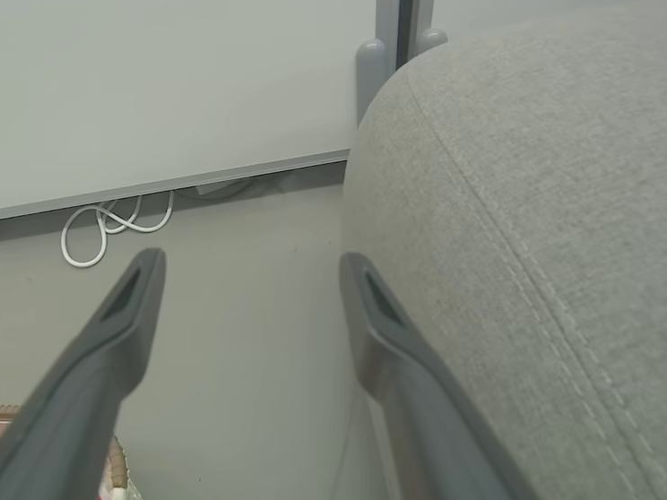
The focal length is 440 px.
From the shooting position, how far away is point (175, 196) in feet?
2.493

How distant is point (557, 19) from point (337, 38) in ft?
1.072

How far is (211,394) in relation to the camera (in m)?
0.497

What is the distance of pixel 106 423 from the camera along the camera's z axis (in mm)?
69

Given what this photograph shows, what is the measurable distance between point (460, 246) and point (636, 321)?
70 millimetres

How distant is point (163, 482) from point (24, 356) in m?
0.279

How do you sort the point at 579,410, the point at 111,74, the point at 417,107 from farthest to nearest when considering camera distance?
the point at 111,74 > the point at 417,107 > the point at 579,410

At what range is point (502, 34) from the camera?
0.301 m

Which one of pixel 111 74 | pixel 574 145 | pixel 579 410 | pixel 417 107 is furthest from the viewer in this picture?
pixel 111 74

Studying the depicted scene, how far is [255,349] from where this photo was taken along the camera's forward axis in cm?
53.9

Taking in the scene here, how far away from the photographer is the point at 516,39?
0.284m

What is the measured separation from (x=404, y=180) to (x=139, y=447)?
0.409 metres

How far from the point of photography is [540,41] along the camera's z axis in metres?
0.276

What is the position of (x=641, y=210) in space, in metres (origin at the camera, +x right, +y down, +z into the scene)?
(0.105, -0.014, 0.168)

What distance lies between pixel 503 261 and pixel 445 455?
0.420 ft

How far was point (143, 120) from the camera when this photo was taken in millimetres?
588

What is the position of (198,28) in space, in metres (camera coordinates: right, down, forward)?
(-0.168, -0.280, 0.524)

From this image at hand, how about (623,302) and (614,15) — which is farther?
(614,15)

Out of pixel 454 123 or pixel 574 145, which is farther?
pixel 454 123

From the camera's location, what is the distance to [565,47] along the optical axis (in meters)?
0.262

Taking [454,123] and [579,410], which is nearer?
[579,410]

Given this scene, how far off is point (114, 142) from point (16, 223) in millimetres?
309

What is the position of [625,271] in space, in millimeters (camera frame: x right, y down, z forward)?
(92, 7, 156)
